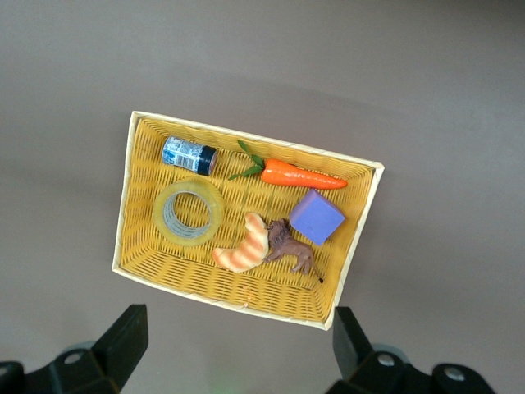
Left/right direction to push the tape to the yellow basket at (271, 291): right.
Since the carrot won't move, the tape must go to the right in the image to meet it.
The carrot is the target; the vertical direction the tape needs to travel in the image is up.
